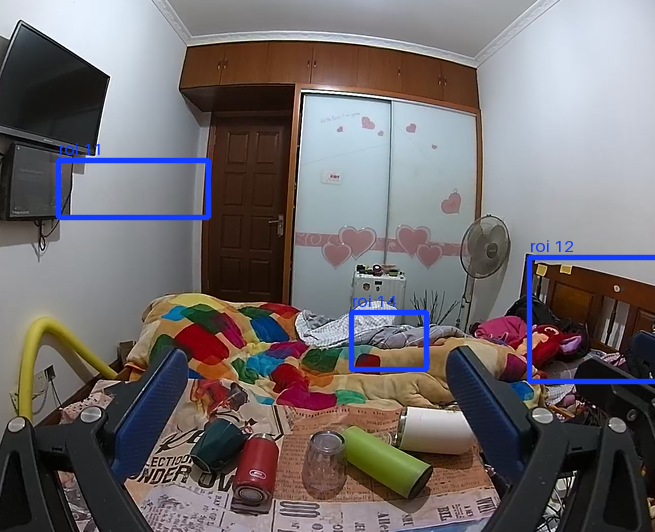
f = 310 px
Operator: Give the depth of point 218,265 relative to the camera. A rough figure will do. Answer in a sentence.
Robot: Measured from the camera, point 218,265 is 297 cm away.
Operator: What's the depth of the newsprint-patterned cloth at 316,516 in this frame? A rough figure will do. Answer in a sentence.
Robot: The camera is separated from the newsprint-patterned cloth at 316,516 by 34 cm.
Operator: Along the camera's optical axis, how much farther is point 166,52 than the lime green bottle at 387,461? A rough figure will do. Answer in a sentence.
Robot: The extra depth of point 166,52 over the lime green bottle at 387,461 is 129 cm.
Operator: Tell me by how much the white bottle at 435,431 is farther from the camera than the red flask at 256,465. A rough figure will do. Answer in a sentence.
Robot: The difference in camera distance, the white bottle at 435,431 minus the red flask at 256,465, is 8 cm.
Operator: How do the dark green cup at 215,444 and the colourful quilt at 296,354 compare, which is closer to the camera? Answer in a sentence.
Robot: Comparing the dark green cup at 215,444 and the colourful quilt at 296,354, the smaller distance from the camera belongs to the dark green cup.
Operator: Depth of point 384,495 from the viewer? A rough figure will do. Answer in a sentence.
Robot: Looking through the camera, point 384,495 is about 39 cm away.
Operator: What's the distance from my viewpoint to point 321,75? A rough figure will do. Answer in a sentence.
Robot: Measured from the camera, point 321,75 is 212 cm away.
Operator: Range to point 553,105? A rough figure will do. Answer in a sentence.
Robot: The camera is separated from point 553,105 by 127 cm.
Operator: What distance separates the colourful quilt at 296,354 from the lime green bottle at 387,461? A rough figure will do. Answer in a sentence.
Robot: The distance of the colourful quilt at 296,354 from the lime green bottle at 387,461 is about 65 cm.
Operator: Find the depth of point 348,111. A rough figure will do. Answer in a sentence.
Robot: The photo places point 348,111 at a depth of 221 cm.
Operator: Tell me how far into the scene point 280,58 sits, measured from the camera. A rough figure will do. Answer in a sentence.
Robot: Relative to the camera, point 280,58 sits at a depth of 208 cm.
